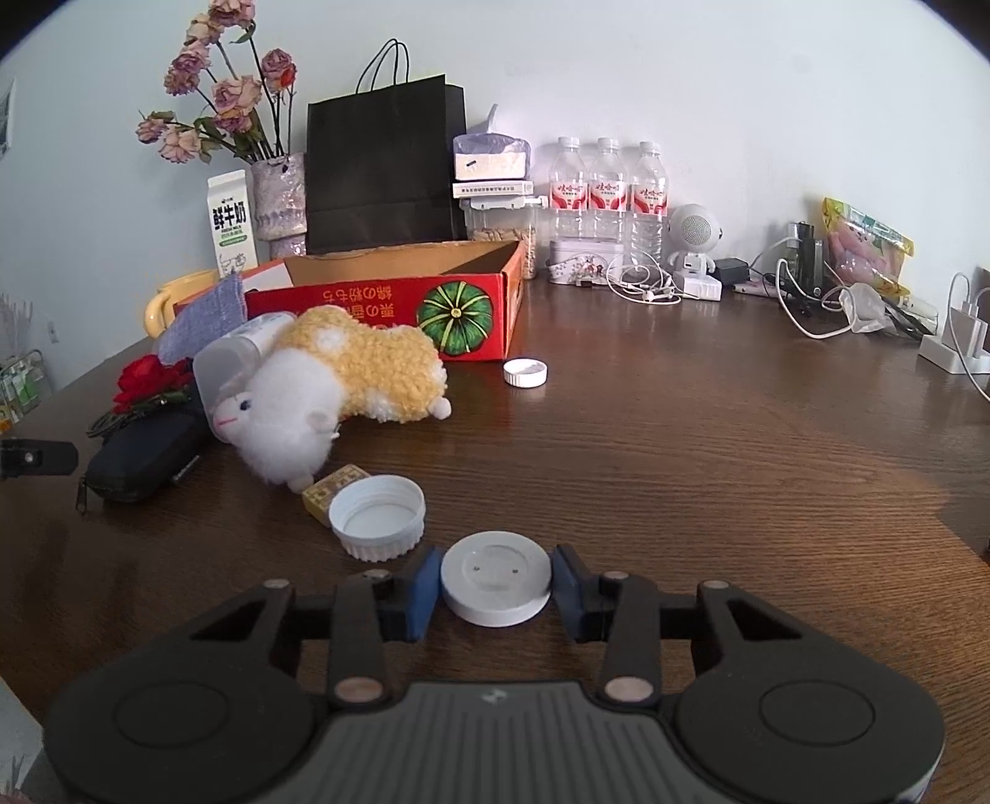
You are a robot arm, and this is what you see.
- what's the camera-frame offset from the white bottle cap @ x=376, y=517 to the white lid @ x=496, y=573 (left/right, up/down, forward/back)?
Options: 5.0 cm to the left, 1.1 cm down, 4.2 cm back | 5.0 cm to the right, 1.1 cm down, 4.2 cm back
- 5.0 cm to the right, 1.1 cm down, 4.2 cm back
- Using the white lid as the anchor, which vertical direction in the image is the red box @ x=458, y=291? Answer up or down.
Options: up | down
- up
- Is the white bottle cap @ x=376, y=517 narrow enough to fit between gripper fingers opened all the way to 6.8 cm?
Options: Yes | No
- Yes
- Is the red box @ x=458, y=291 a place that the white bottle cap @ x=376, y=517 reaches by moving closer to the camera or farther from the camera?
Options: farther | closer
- farther
